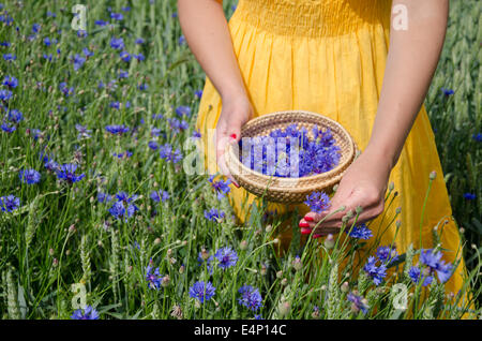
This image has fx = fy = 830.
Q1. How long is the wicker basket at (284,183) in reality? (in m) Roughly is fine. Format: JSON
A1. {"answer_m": 0.2}

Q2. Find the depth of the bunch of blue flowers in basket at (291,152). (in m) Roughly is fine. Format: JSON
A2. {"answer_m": 1.3}

